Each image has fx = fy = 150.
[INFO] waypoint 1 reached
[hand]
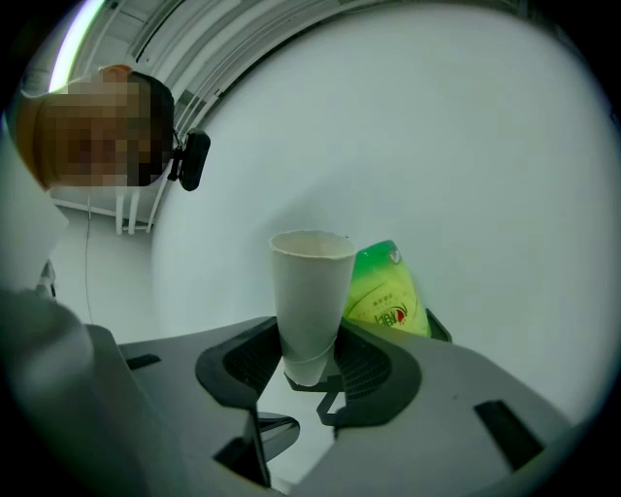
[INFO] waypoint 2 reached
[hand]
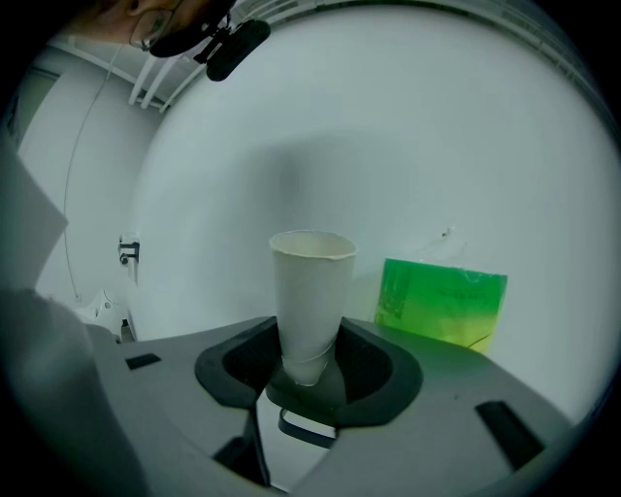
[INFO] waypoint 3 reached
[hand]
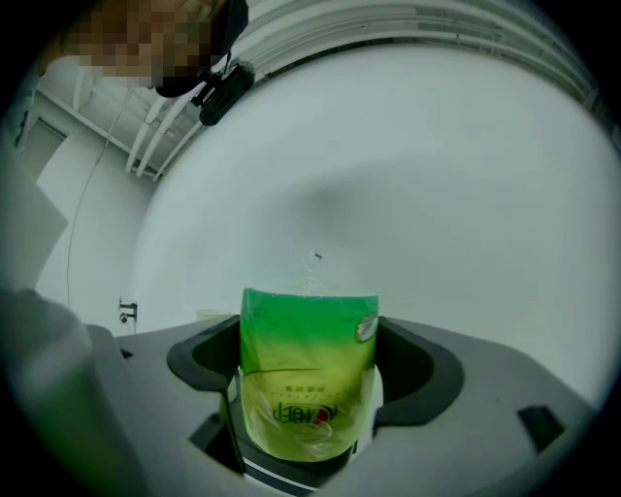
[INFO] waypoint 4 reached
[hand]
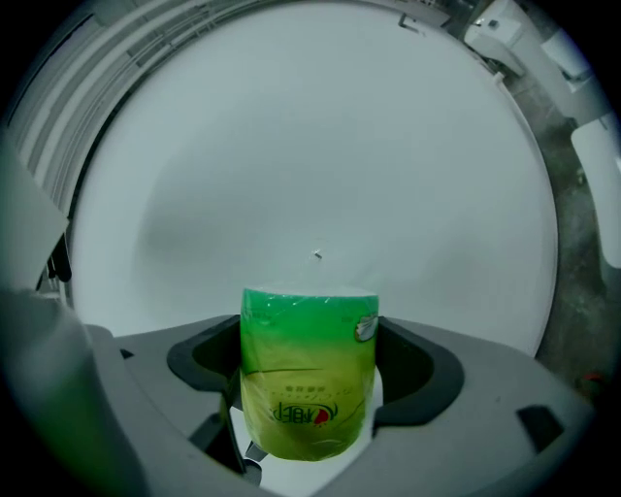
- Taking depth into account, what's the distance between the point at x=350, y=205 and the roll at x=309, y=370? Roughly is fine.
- 165 mm
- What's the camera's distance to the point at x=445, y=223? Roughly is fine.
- 173 mm
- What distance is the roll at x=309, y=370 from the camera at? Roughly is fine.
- 52 mm
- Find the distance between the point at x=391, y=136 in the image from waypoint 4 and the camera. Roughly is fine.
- 178 mm
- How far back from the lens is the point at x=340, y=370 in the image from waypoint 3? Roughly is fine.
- 70 mm
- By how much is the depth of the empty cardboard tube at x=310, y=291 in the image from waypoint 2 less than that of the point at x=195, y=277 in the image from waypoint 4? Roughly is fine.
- 95 mm
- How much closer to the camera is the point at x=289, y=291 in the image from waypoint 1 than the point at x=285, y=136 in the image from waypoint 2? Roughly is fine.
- 100 mm
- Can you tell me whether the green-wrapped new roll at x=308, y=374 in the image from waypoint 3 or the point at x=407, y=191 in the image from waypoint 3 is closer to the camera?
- The green-wrapped new roll at x=308, y=374 in the image from waypoint 3
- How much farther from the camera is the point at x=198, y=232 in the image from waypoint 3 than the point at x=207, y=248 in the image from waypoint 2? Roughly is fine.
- 119 mm
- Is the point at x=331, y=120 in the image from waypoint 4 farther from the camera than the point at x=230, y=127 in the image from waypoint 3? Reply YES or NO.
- NO
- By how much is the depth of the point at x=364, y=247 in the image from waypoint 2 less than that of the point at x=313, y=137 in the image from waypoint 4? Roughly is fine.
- 24 mm
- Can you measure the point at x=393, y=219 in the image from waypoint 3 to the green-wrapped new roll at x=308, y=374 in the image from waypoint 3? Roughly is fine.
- 164 mm
